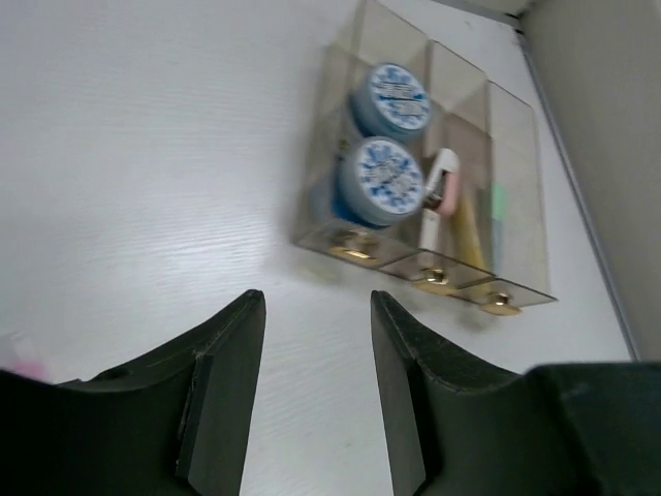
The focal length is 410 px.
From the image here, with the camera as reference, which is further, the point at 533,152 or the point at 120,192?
the point at 533,152

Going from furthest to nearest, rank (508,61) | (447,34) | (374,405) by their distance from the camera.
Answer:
(508,61), (447,34), (374,405)

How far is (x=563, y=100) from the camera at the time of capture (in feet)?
2.028

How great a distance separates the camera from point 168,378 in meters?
0.069

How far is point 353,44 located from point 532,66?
41.8cm

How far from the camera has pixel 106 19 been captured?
297 millimetres

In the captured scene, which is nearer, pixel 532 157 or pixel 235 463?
pixel 235 463

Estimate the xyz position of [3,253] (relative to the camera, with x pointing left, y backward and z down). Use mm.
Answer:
(189, -228, 0)

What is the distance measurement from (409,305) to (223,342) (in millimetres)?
289

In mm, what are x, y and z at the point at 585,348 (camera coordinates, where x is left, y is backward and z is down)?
(-304, -483, 114)

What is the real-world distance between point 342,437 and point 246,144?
24.0 cm

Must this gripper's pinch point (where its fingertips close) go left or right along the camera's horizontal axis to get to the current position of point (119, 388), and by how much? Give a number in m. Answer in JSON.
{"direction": "left", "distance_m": 0.025}

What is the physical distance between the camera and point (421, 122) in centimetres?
32.6

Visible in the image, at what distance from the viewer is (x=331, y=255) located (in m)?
0.337

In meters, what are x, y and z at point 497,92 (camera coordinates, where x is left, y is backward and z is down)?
(-0.175, -0.429, -0.173)

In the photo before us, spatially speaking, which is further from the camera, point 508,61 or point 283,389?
point 508,61

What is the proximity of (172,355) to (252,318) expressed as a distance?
0.131 ft

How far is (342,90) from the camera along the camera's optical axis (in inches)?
12.71

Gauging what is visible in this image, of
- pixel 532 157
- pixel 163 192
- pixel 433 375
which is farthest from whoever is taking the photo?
pixel 532 157

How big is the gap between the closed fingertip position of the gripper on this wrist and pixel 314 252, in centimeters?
18.3

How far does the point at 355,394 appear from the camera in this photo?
31.5cm

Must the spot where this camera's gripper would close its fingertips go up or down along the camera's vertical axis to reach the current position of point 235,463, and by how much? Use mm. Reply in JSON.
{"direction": "down", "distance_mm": 38}

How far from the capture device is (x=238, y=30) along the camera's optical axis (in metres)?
0.354

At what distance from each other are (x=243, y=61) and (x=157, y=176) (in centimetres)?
13.6

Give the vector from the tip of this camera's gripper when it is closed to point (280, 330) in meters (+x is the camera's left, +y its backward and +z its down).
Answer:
(0.033, -0.149, 0.040)

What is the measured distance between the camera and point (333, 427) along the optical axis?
299 millimetres

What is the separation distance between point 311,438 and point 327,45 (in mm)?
360
